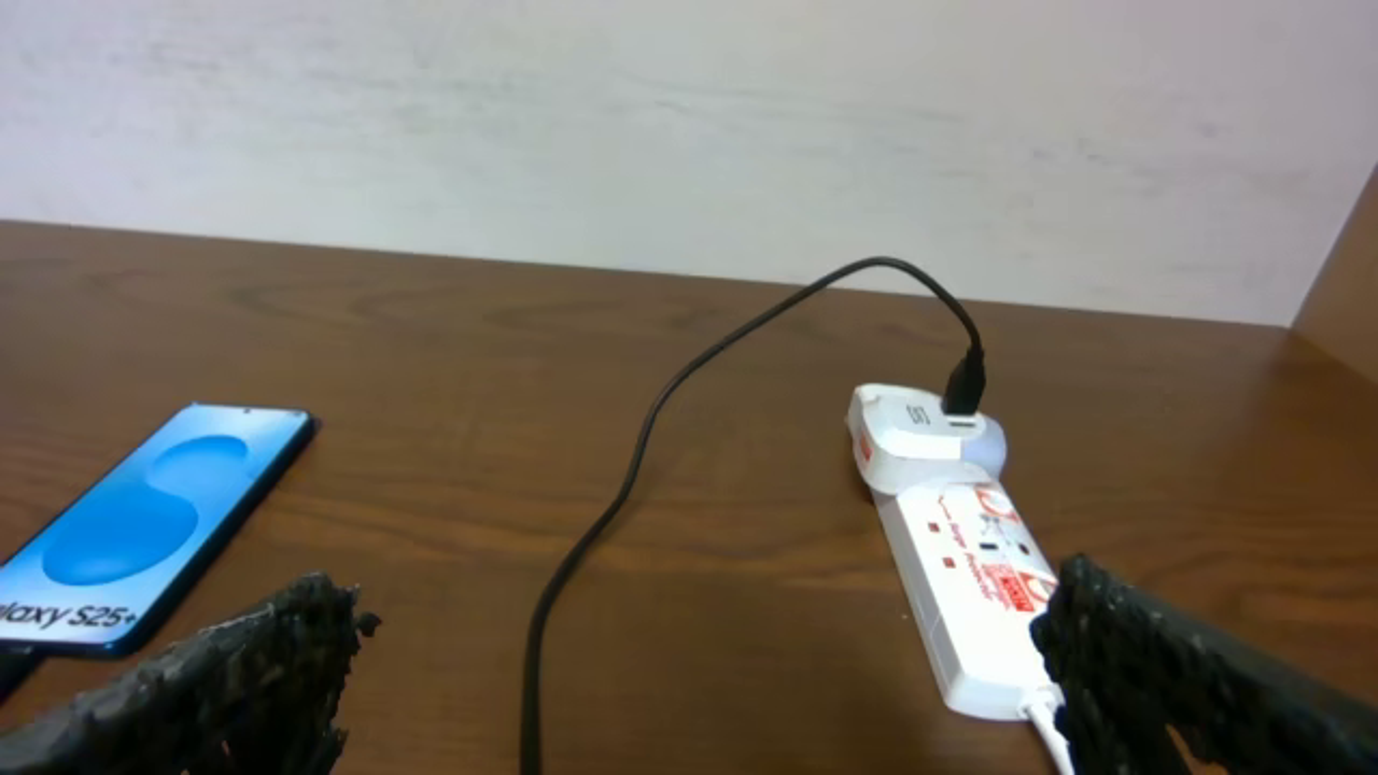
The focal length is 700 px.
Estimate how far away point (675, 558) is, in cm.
33.0
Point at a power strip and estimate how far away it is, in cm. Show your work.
Location: (978, 578)
Opposite edges: (909, 599), (1039, 552)
Size in pixels = sqrt((1039 - 909)^2 + (599 - 552)^2) = 138 px
Actual size ≈ 6.1 cm
Distance = focal length * actual size / size in pixels = 700 * 6.1 / 138 = 30.9 cm
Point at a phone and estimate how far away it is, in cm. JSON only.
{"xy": [97, 578], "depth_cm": 28.0}
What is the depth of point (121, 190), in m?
0.59
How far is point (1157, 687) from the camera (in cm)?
7.3
